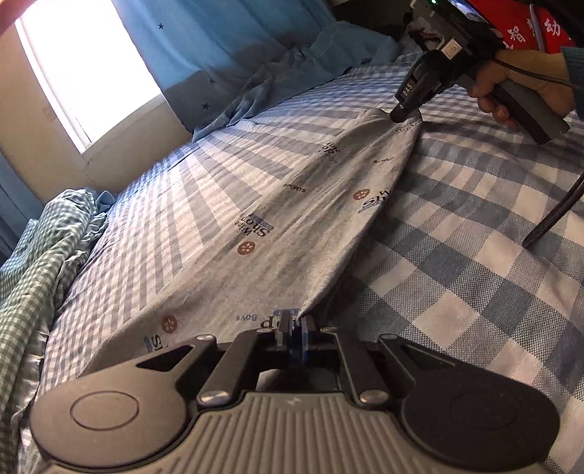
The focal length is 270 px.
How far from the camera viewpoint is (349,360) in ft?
0.247

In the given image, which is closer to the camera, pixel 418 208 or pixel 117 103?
pixel 418 208

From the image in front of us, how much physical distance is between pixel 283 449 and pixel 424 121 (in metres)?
0.389

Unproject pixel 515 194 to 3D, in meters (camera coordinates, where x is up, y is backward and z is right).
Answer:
(0.047, -0.159, 0.176)

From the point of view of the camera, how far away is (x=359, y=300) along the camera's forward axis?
0.540 feet

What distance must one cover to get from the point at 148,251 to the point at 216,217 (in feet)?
0.447

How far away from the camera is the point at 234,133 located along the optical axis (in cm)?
75.2

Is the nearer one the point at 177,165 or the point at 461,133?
the point at 461,133

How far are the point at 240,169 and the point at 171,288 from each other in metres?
0.287

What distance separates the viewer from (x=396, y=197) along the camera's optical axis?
0.222 m

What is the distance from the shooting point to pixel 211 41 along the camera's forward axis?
920mm

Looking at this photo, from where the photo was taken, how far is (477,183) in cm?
19.0

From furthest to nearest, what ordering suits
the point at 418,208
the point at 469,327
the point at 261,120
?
the point at 261,120
the point at 418,208
the point at 469,327

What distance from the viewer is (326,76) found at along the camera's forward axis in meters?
0.876

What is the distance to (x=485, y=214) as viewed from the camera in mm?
165

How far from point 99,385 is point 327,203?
0.752 ft

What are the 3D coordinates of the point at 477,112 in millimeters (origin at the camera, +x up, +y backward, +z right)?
(199, -280, 259)

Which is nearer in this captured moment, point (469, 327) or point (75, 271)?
point (469, 327)

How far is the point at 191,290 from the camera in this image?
0.715 feet

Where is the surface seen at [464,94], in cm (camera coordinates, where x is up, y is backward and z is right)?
(27.7, -34.4, 29.6)

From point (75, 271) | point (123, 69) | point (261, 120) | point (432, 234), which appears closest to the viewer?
point (432, 234)

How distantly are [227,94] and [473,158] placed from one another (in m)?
1.218

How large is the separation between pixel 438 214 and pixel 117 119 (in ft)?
4.562
